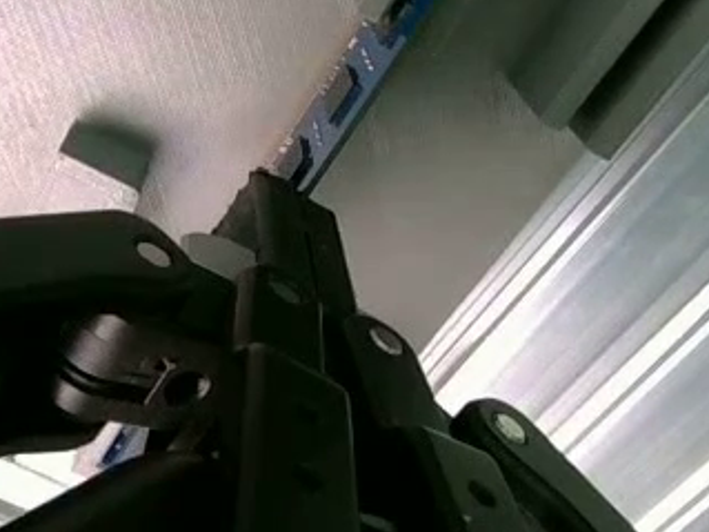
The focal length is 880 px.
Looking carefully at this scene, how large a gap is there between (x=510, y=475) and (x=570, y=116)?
0.200ft

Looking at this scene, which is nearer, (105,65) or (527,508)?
(527,508)

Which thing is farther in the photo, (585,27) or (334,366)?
(585,27)

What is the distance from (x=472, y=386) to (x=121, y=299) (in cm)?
12.3

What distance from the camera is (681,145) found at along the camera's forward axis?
7.40 inches

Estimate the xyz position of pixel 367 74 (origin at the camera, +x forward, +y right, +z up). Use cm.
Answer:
(15.5, 0.2, 3.3)

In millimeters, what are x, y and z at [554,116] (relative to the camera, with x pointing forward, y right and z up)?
(150, 32, 24)

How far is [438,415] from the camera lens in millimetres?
122

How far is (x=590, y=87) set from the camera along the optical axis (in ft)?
0.484

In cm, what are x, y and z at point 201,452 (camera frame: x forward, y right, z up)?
(9.5, -1.7, -2.0)

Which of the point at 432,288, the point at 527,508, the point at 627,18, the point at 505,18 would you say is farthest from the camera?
the point at 432,288

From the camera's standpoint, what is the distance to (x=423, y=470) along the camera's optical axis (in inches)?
3.95

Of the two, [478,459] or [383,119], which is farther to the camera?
[383,119]

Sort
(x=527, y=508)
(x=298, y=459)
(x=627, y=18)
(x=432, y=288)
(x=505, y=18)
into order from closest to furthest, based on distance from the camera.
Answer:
(x=298, y=459)
(x=527, y=508)
(x=627, y=18)
(x=505, y=18)
(x=432, y=288)

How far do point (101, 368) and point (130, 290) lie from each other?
0.035 feet

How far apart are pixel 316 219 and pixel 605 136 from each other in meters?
0.049

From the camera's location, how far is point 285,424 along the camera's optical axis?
0.092m

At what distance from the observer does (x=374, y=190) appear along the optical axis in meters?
0.179

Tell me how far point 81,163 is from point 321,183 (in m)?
0.048

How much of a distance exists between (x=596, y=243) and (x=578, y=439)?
0.179 ft

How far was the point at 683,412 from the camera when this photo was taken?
0.730 ft

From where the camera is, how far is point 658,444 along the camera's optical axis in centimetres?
22.7

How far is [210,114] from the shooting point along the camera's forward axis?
0.168m
